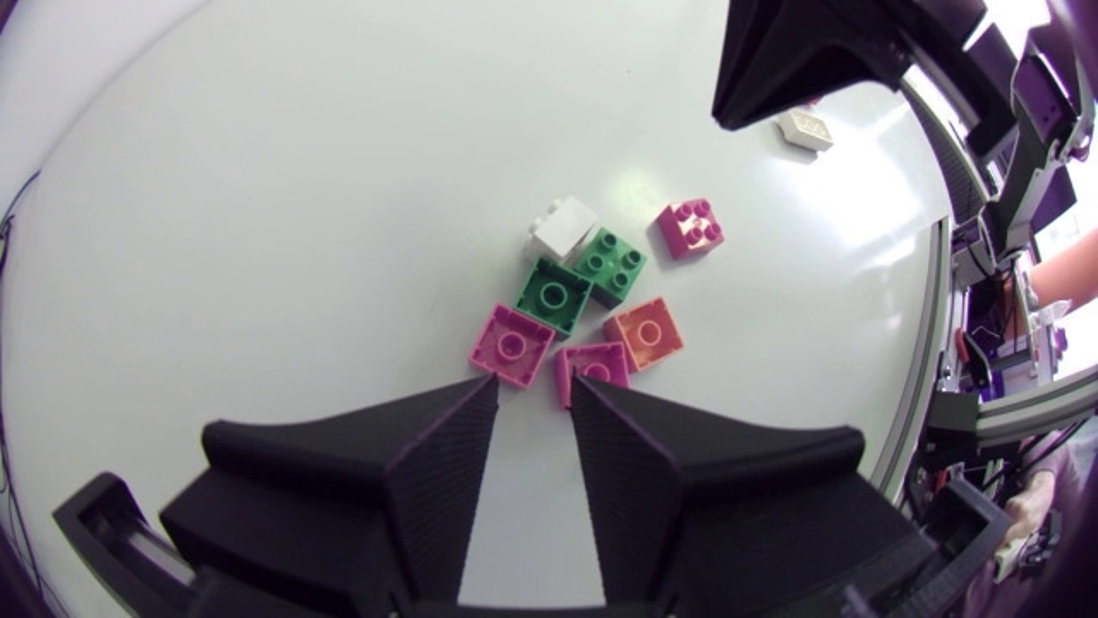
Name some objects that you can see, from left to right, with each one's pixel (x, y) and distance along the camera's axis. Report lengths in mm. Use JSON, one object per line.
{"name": "pink toy brick", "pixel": [512, 345], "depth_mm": 187}
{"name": "green toy brick", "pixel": [553, 294], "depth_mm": 200}
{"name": "white toy brick", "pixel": [558, 236], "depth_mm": 193}
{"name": "pink toy brick", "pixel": [606, 363], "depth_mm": 190}
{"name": "green toy brick", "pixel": [613, 266], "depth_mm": 205}
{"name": "pink toy brick", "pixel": [647, 332], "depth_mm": 199}
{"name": "pink toy brick", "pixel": [692, 227], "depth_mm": 220}
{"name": "white toy brick", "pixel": [798, 127], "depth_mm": 281}

